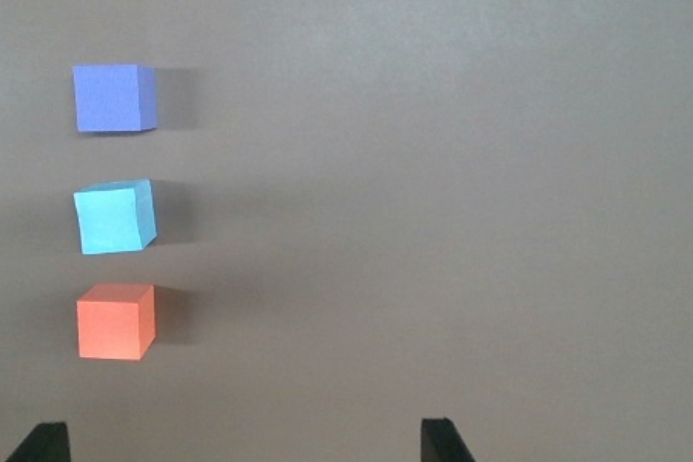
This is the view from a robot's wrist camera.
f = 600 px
How wide must the gripper open to fit around the orange block at pixel x=116, y=311? Answer: about 7.7 centimeters
Estimate the distance from the camera to the blue block at pixel x=116, y=211. Answer: about 55.3 centimeters
Depth of the orange block at pixel x=116, y=311 from the viewer? Answer: about 59.0 centimeters
